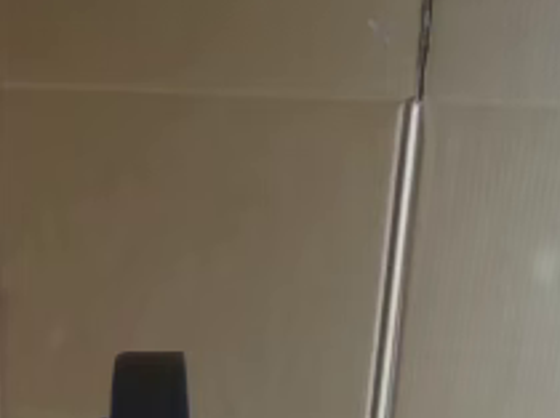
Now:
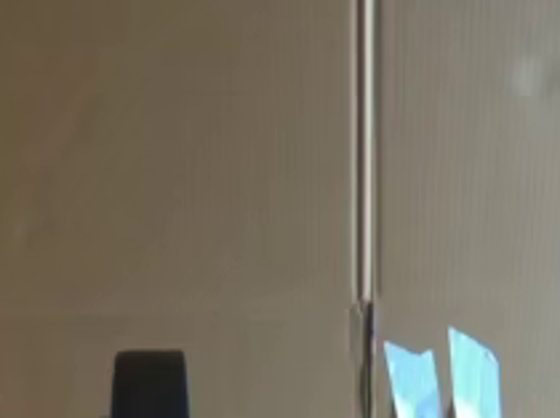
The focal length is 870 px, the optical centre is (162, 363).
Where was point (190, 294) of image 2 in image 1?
out of view
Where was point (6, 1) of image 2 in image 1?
[75, 134]
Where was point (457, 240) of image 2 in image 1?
[469, 408]
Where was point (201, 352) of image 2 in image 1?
out of view
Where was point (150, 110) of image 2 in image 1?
[193, 249]
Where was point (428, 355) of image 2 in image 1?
out of view
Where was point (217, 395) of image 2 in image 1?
out of view
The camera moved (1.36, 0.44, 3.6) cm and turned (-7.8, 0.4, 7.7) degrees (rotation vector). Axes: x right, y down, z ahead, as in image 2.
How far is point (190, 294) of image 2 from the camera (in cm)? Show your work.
Match in image 1: out of view, so can't triangulate
Depth ≈ 96.3 cm
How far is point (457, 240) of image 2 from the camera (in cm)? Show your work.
Match in image 1: (469, 408)
Lens distortion: small
Without the rotation = (469, 408) rotated by (7.8, -0.4, -7.7) degrees = (459, 248)
Shift in y = 248 − 240 = 8 px, too small to triangulate
Depth ≈ 90.4 cm
